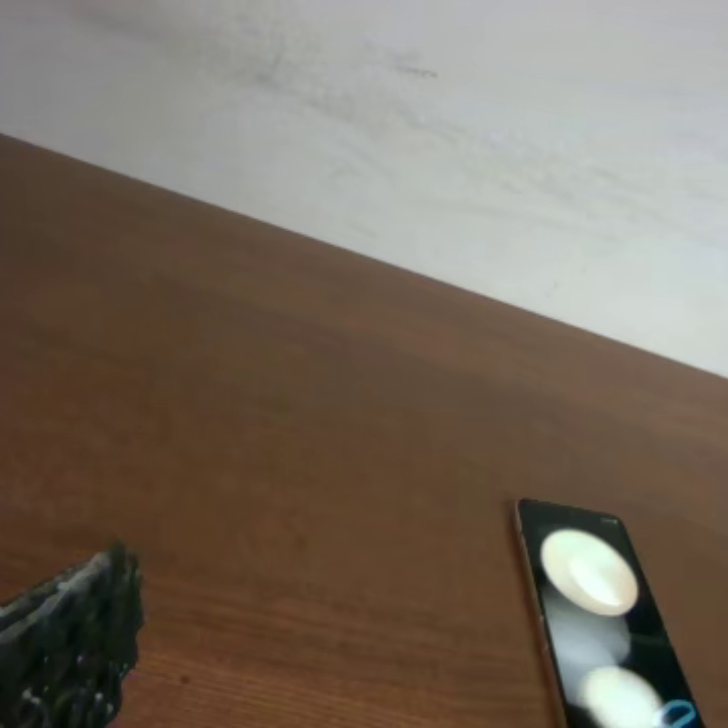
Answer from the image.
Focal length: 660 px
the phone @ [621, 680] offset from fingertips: right by 8 centimeters, down by 19 centimeters, forward by 14 centimeters
